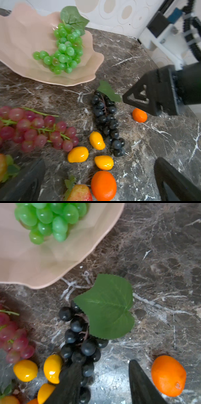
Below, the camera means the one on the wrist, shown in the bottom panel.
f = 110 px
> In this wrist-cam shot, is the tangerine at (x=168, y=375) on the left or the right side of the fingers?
right
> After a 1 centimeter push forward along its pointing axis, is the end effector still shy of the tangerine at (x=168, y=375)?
Yes
